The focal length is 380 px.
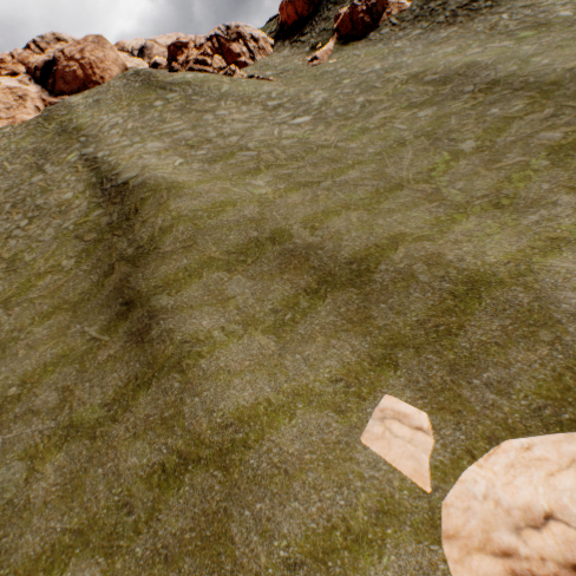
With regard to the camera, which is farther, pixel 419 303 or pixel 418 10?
pixel 418 10

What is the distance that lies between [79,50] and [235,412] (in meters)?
47.7

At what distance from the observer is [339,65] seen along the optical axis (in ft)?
110

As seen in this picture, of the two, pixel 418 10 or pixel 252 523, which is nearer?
pixel 252 523

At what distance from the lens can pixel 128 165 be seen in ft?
71.3

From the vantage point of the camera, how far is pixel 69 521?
28.6ft

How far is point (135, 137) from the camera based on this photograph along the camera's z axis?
1023 inches

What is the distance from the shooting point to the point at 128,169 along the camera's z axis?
21.3 meters

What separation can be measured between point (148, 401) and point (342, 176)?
512 inches

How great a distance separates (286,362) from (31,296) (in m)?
12.8

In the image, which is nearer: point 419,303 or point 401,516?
point 401,516

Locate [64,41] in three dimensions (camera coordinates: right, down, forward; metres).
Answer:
(-36.05, -39.59, 57.78)

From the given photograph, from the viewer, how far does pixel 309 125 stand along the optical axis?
24602 mm

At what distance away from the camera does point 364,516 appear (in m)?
7.54

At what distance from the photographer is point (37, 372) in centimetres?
1265

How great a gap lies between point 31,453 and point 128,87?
3565 cm

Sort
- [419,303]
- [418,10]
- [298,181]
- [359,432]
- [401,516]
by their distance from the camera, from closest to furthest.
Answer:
[401,516], [359,432], [419,303], [298,181], [418,10]

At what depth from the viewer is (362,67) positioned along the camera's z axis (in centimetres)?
3048

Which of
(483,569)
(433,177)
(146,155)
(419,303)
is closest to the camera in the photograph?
(483,569)

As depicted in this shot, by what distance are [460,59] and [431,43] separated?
617cm

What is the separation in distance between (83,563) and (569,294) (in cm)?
1318

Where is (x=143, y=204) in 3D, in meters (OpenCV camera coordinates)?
(-7.07, -4.05, 17.81)

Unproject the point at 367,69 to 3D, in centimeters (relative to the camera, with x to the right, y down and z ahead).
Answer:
(606, -1701, 2989)
